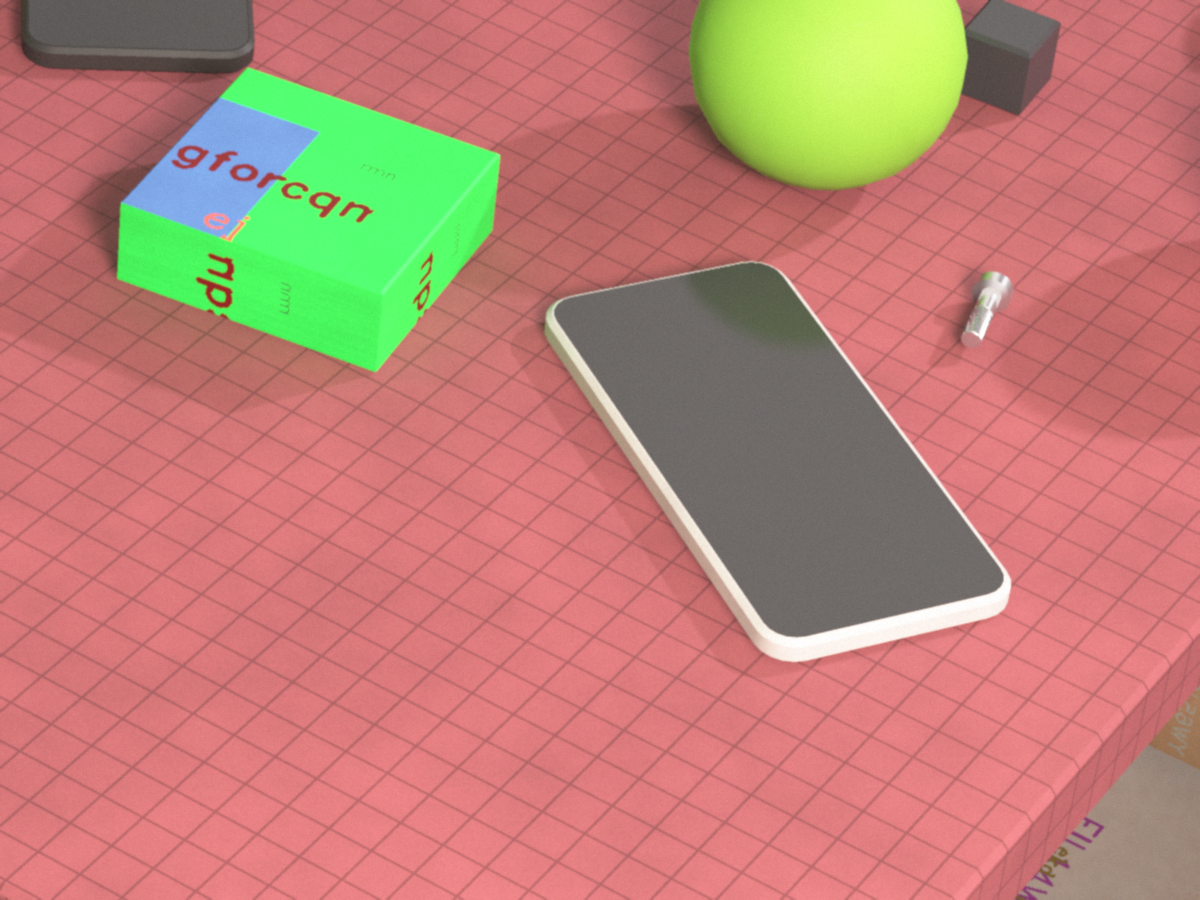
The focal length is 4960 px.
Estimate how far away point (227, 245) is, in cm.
136.7
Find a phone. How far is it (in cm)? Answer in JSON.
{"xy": [776, 461], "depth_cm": 134.5}
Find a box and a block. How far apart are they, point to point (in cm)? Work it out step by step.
Box: at (308, 218), depth ≈ 137.6 cm
Block: at (1008, 55), depth ≈ 148.5 cm
Gap in the image plane ≈ 21.0 cm
Depth gap = 148.5 - 137.6 = 10.9 cm
Straight-line distance = sqrt(gap in the image plane^2 + depth gap^2) = sqrt(21.0^2 + 10.9^2) = 23.7 cm
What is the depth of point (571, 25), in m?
1.511
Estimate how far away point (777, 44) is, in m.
1.410
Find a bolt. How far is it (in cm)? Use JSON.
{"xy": [988, 302], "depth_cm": 140.9}
